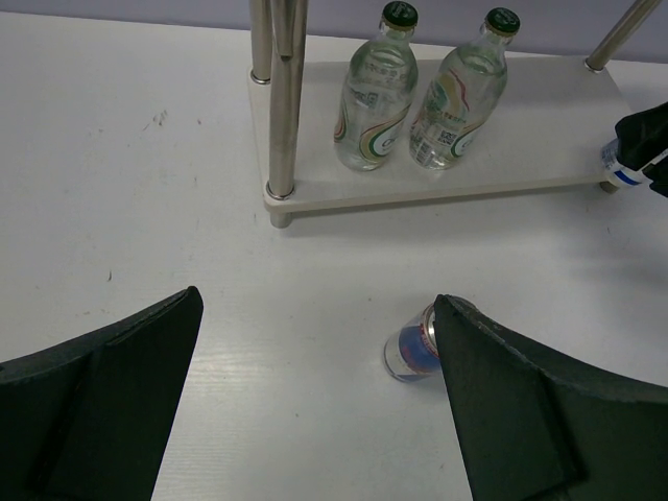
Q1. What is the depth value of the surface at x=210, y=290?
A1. 43.6 centimetres

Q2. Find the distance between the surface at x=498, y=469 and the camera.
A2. 9.2 centimetres

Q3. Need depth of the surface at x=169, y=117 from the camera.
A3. 52.0 centimetres

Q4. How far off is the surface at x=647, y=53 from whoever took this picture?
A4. 69.6 centimetres

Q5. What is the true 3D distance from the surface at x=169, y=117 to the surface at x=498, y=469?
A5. 54.1 centimetres

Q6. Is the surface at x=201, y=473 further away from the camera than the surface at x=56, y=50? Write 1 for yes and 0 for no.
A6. 0

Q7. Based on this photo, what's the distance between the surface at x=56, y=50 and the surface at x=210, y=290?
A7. 40.5 centimetres

